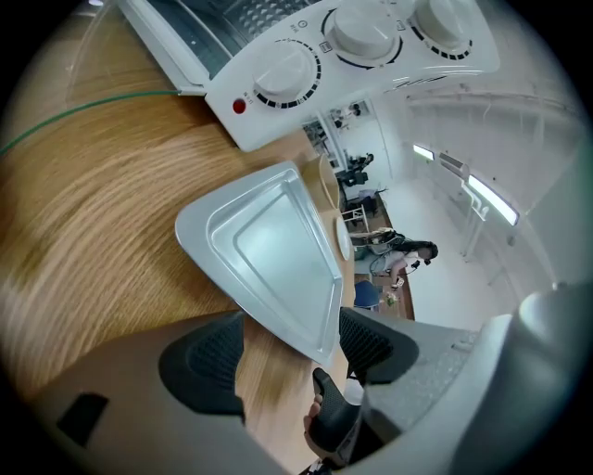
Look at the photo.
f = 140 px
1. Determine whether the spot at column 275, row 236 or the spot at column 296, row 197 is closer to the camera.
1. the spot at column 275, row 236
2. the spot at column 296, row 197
1
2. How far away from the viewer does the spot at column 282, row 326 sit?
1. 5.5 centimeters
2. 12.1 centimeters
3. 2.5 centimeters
2
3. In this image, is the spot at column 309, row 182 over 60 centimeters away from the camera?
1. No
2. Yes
1
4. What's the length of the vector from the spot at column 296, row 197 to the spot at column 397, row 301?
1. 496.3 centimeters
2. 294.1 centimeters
2
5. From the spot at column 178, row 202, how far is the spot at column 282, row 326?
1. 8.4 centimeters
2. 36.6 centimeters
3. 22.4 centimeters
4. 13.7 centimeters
4
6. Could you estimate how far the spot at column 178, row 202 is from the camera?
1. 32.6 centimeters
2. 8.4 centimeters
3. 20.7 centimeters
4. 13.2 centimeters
2
